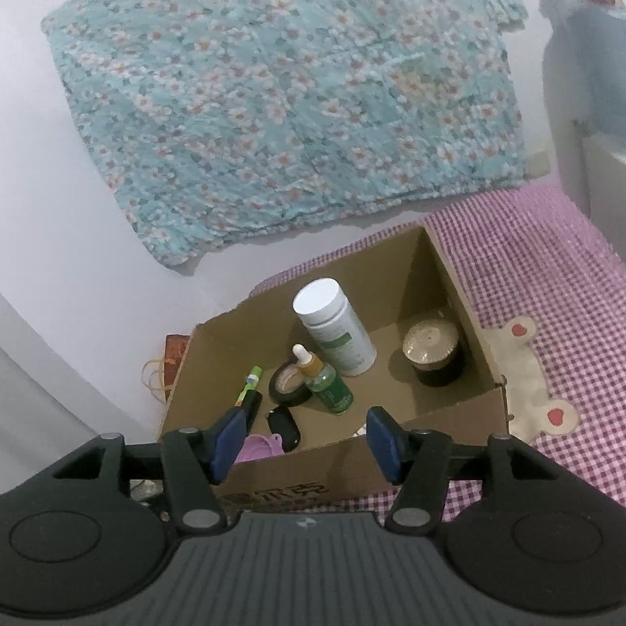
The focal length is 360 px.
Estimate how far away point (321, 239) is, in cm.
106.7
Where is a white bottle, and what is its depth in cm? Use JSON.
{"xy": [321, 305], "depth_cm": 32.8}
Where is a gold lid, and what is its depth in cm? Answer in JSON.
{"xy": [431, 342], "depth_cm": 31.1}
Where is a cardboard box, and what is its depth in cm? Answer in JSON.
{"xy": [399, 281], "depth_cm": 37.3}
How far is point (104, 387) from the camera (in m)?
0.80
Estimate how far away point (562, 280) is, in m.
0.32
